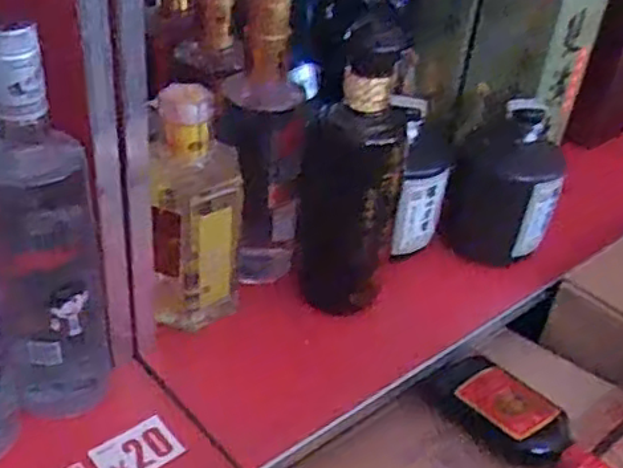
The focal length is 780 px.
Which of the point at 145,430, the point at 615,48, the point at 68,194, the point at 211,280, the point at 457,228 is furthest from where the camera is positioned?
the point at 615,48

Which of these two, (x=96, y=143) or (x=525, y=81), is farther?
(x=525, y=81)

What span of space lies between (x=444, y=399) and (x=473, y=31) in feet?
1.18

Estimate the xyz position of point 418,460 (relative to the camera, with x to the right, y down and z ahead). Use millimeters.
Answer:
(89, 189, 646)

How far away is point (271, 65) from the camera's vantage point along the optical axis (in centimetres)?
61.0

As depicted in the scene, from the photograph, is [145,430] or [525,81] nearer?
[145,430]

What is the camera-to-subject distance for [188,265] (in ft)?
2.00

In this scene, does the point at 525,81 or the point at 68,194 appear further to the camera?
the point at 525,81

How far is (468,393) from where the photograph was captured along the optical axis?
0.67 metres

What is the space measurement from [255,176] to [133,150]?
6.03 inches

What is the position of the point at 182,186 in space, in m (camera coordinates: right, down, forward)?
(-0.097, -0.036, 0.582)

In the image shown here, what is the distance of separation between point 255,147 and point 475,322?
0.30m

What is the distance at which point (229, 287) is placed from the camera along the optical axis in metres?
0.64

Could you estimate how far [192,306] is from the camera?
0.63m

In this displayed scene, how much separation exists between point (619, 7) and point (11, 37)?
746 millimetres

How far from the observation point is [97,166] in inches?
19.77

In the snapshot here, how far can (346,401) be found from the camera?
0.81 m

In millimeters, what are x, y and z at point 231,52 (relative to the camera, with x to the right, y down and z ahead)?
(-69, -155, 666)

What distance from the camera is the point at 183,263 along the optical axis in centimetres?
60.7

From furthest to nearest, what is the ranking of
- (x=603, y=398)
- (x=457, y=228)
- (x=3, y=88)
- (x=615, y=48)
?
(x=615, y=48)
(x=457, y=228)
(x=603, y=398)
(x=3, y=88)

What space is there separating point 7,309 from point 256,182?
24.1cm

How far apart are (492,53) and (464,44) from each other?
0.110ft

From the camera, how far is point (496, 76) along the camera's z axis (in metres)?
0.77
